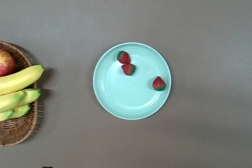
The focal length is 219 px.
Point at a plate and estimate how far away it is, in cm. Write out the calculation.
Location: (130, 99)
Opposite edges: (92, 81), (171, 81)
Apparent size = 171 − 92 = 79 px
Actual size ≈ 20.1 cm
Depth = focal length × actual size / apparent size = 219 × 20.1 / 79 = 55.7 cm
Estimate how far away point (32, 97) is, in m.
0.534
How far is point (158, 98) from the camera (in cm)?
57.2
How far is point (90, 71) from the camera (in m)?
0.578
